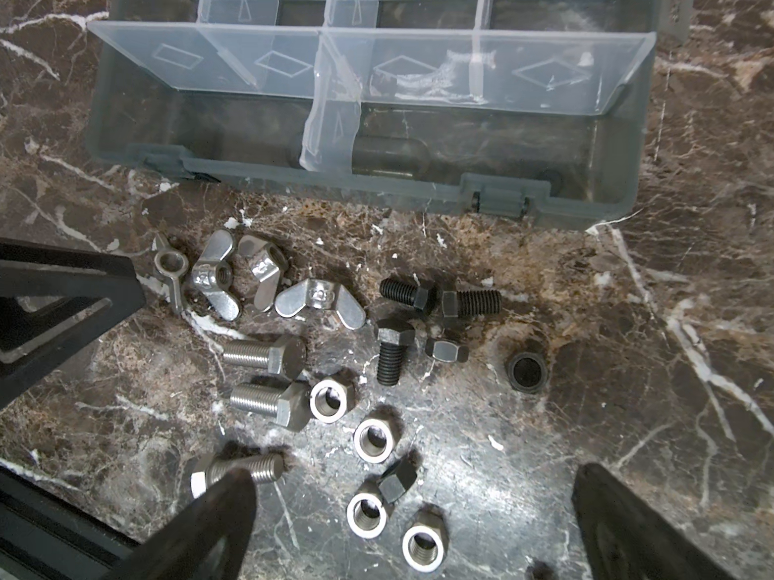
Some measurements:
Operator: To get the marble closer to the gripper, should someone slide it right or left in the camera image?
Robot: left
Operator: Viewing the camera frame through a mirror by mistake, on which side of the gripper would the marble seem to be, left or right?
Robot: left
